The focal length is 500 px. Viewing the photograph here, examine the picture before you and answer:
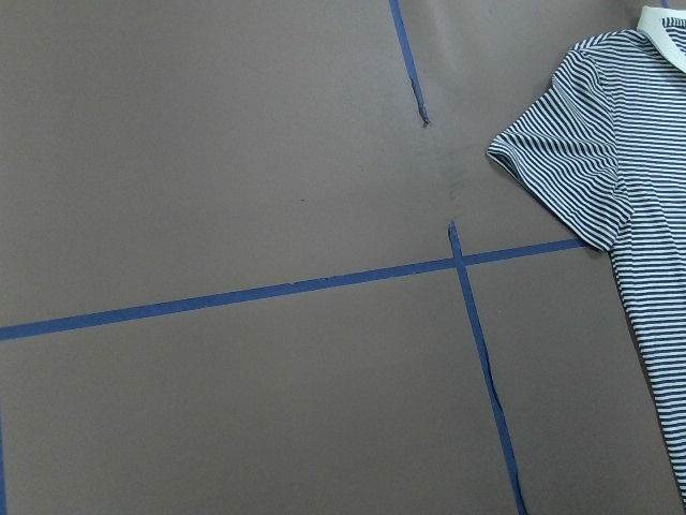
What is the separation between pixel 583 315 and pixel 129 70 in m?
0.500

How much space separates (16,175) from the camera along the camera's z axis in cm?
40.7

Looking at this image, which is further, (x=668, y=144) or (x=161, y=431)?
(x=668, y=144)

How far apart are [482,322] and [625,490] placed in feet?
0.689

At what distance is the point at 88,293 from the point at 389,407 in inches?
10.56

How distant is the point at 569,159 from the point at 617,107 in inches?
4.28

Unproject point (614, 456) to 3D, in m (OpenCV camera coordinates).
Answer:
(0.262, 0.189, 0.480)

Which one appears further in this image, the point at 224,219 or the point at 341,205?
the point at 341,205

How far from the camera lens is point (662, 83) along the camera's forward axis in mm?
624

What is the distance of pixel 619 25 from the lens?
632mm

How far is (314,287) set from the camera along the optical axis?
0.447 meters

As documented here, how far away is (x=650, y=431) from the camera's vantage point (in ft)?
1.628

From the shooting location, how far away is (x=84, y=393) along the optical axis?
382mm

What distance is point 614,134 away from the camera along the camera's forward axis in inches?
22.83

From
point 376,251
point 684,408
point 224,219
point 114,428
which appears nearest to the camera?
point 114,428

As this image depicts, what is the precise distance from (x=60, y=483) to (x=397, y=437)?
0.865 feet

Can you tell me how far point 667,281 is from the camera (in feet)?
1.784

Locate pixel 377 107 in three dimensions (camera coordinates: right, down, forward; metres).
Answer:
(0.035, -0.156, 0.509)

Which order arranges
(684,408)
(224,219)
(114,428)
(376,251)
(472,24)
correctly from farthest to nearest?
(472,24) > (684,408) > (376,251) > (224,219) > (114,428)

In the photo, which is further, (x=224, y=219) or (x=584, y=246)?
(x=584, y=246)

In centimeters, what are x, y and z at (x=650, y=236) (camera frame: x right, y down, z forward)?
(34.1, -2.7, 55.4)

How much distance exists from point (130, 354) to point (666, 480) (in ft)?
1.692

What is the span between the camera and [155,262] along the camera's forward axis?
419mm
